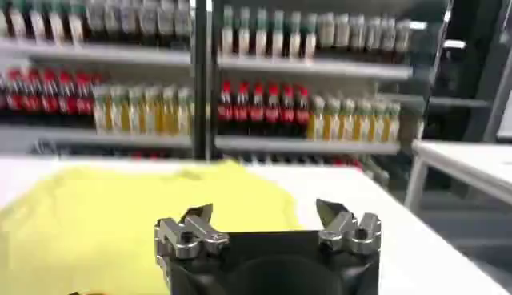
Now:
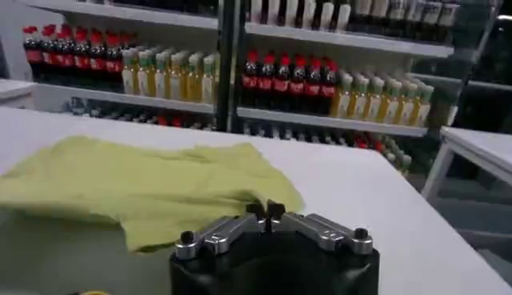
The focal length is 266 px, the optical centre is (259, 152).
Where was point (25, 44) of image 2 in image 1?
out of view
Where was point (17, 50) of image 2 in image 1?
out of view
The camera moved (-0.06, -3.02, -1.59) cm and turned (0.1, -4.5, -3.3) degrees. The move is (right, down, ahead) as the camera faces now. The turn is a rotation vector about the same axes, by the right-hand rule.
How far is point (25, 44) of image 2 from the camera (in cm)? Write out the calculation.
Same point in image 1: out of view, so can't triangulate
Depth by eye ≈ 115.1 cm
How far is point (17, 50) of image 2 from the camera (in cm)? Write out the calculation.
Same point in image 1: out of view, so can't triangulate
Depth by eye ≈ 173.3 cm
